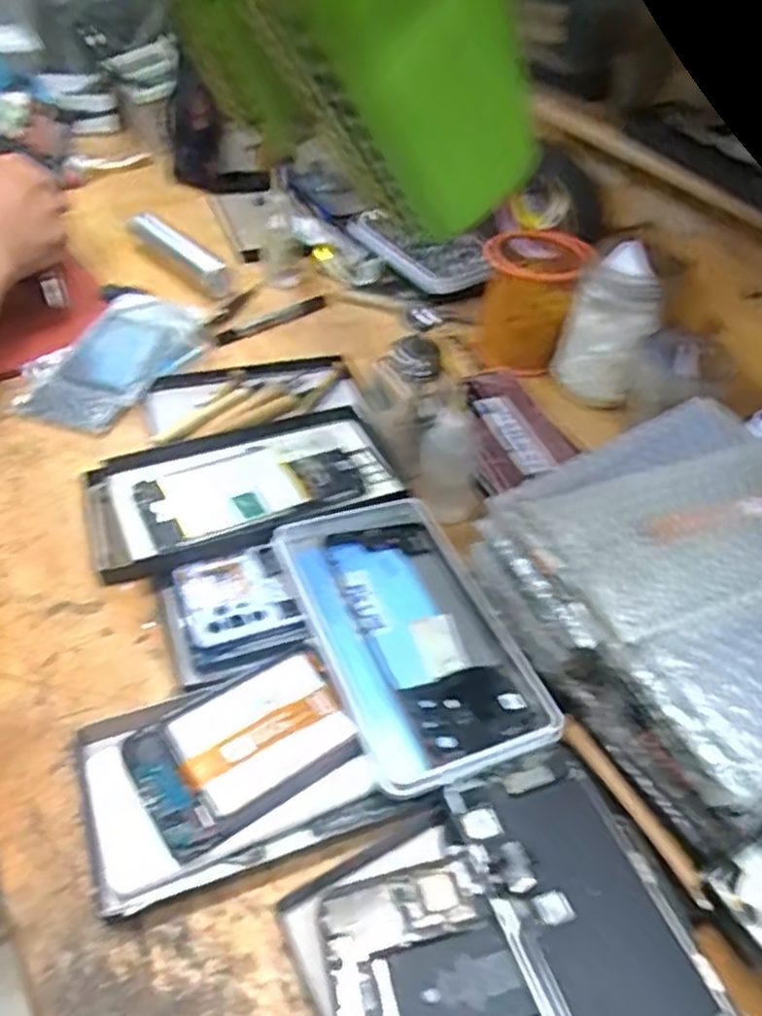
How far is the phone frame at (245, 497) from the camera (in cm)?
52.4
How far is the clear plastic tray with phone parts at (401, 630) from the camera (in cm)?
43.6
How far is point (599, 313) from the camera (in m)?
0.584
